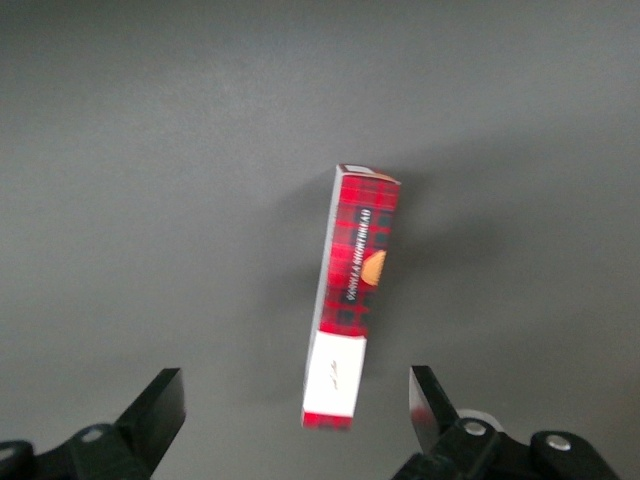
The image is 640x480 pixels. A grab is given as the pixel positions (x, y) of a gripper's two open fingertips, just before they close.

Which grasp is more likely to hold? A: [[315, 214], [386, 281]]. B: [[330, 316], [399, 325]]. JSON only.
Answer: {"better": "A", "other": "finger_hits_object"}

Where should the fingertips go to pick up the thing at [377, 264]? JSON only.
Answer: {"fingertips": [[308, 293], [378, 302]]}

